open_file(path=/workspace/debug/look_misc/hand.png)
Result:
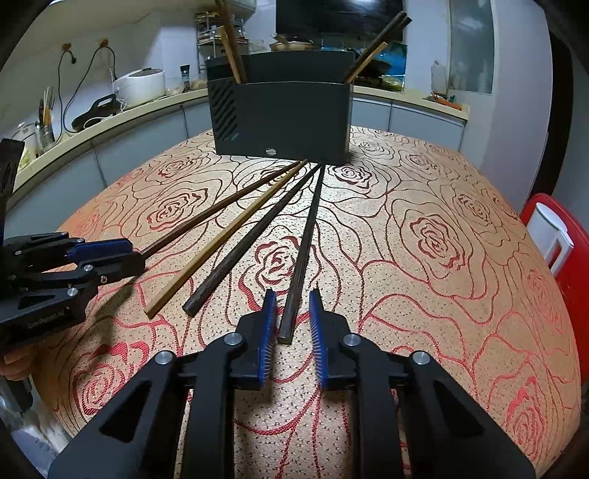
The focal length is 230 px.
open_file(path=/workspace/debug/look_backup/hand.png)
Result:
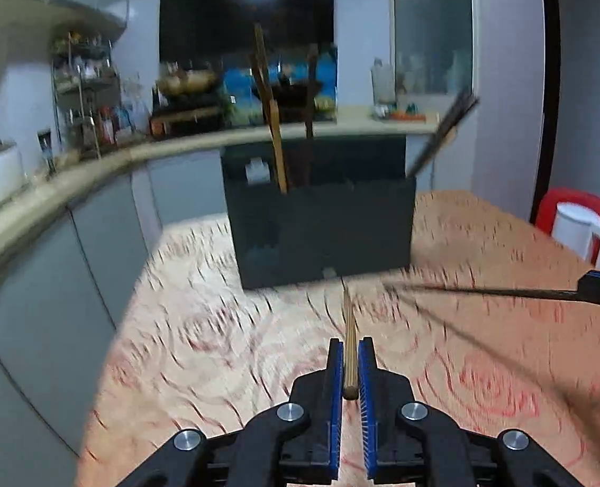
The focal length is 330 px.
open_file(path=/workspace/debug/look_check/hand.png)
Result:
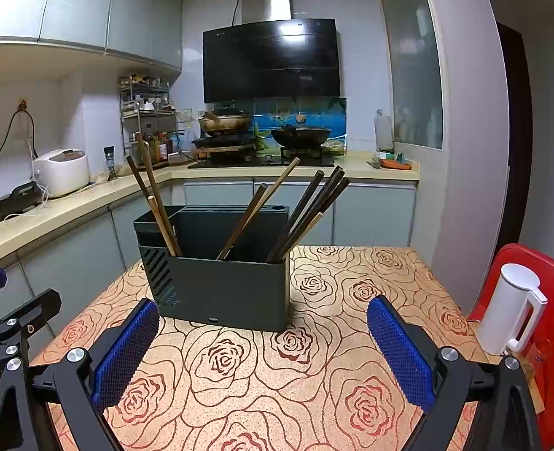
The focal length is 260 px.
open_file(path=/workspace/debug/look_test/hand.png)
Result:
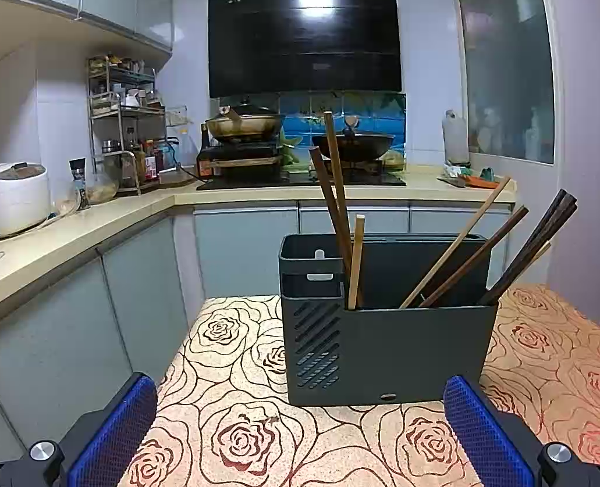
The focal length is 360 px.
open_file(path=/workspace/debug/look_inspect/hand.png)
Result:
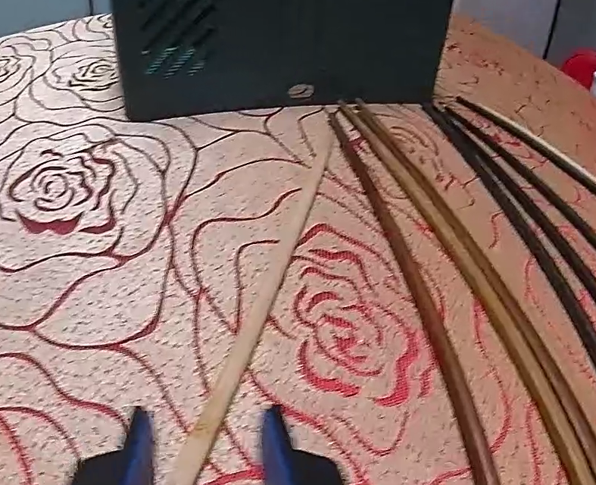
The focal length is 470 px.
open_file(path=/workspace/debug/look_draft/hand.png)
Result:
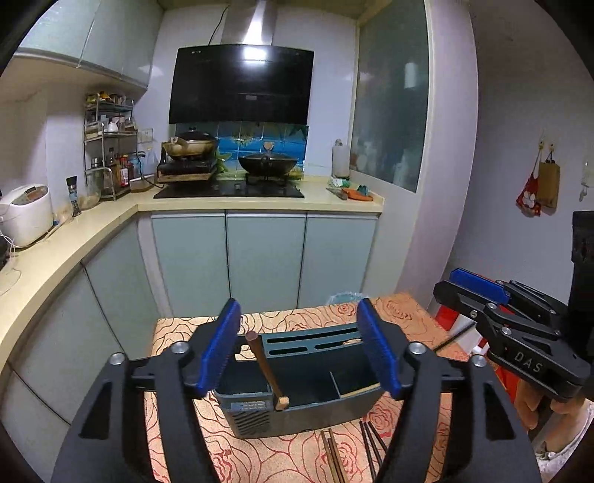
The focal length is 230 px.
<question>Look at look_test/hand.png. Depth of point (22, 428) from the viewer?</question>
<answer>44.2 cm.</answer>
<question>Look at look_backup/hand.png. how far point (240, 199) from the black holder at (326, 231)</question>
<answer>10.0 cm.</answer>
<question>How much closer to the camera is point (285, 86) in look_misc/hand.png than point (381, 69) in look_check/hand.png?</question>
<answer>110.3 cm.</answer>
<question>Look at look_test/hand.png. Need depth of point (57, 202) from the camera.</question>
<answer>101.8 cm.</answer>
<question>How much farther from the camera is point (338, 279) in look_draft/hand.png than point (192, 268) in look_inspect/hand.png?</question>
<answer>107.8 cm.</answer>
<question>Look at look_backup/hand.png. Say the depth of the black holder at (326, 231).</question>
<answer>35.7 cm.</answer>
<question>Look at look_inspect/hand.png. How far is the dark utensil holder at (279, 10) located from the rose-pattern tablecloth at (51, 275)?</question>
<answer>18.2 cm.</answer>
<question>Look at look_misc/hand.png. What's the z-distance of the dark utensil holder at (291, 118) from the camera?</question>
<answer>26.8 cm.</answer>
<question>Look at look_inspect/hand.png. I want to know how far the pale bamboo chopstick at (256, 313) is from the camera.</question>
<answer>15.7 cm.</answer>
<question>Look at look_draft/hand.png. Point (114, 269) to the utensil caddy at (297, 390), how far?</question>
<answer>82.6 cm.</answer>
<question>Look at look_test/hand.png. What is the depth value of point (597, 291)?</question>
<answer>86.6 cm.</answer>
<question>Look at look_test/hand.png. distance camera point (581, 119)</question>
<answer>74.2 cm.</answer>
